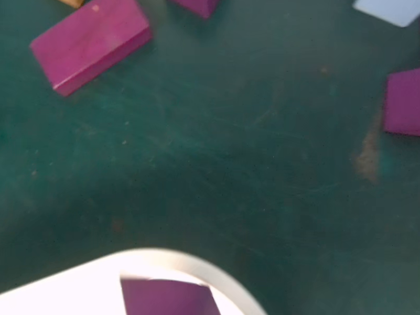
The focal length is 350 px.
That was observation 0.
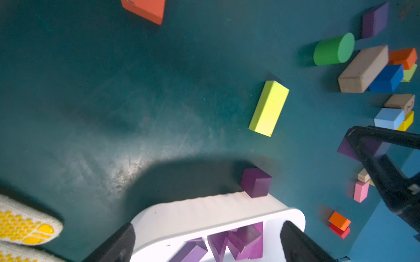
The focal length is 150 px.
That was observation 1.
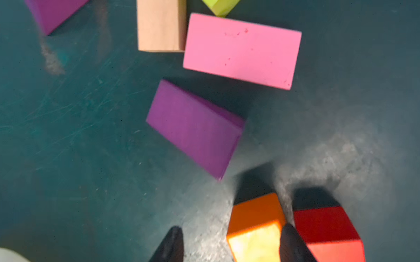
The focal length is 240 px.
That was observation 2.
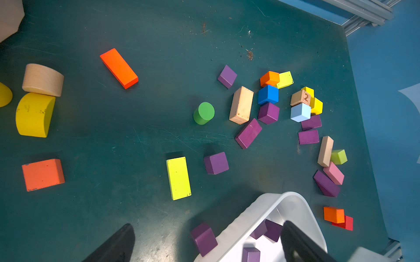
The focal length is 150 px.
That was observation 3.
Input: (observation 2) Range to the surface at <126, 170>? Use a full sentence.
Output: The estimated depth of the surface at <126, 170> from the camera is 16.6 cm.
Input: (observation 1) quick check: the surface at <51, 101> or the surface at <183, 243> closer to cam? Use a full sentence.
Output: Of the two, the surface at <51, 101> and the surface at <183, 243>, the one nearest the camera is the surface at <51, 101>.
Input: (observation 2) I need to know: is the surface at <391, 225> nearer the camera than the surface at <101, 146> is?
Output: Yes.
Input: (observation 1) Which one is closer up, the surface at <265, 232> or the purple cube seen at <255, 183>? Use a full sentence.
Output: For the surface at <265, 232> versus the purple cube seen at <255, 183>, closer to the camera is the purple cube seen at <255, 183>.
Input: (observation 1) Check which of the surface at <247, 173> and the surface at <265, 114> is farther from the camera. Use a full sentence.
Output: Given the surface at <247, 173> and the surface at <265, 114>, the farther one from the lens is the surface at <247, 173>.
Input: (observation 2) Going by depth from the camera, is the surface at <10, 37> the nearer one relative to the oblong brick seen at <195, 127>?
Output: No.
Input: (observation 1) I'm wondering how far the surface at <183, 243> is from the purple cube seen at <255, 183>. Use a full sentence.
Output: The distance separating the purple cube seen at <255, 183> and the surface at <183, 243> is roughly 13.5 cm.
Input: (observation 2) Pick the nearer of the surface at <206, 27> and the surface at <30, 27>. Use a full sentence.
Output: Between the surface at <206, 27> and the surface at <30, 27>, the one more in the foreground is the surface at <206, 27>.
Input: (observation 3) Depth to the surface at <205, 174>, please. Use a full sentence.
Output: Looking through the camera, the surface at <205, 174> is about 26.2 cm away.
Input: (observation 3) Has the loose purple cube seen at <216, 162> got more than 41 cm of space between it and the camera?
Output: No.
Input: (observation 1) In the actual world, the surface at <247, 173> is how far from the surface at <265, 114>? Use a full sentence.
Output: The surface at <247, 173> and the surface at <265, 114> are 8.1 cm apart.
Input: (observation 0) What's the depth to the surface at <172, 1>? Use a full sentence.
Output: The range from the camera to the surface at <172, 1> is 20.4 cm.
